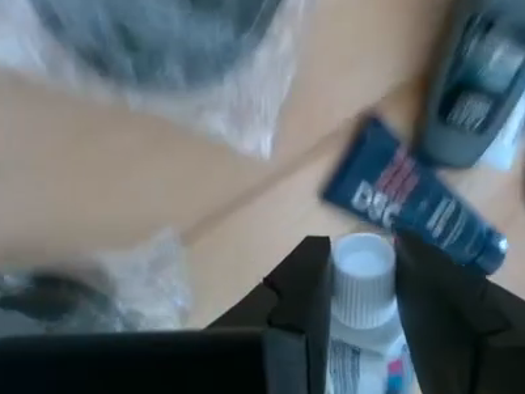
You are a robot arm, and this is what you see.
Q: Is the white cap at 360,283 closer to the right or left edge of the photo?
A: right
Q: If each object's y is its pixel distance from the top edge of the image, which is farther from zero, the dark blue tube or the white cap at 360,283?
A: the white cap
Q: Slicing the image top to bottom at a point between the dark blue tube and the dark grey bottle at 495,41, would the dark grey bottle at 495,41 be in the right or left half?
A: right
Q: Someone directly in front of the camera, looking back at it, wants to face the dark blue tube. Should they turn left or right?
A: left
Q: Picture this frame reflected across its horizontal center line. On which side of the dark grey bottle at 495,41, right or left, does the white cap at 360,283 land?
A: left
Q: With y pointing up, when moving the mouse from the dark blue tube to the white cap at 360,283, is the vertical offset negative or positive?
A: negative
